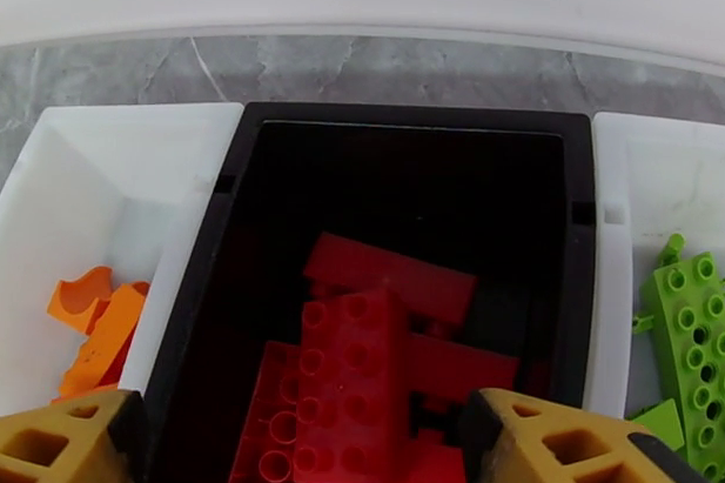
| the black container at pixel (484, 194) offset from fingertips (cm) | 6.3 right, 0.3 up, 8.4 forward |
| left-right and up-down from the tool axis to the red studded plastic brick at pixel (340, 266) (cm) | 1.3 right, 2.8 down |
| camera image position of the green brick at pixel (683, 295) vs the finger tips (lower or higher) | higher |
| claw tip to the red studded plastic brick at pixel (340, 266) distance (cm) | 9.2 |
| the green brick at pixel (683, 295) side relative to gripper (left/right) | right |
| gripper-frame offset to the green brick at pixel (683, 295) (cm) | 14.6 right, 2.0 down, 4.4 forward |
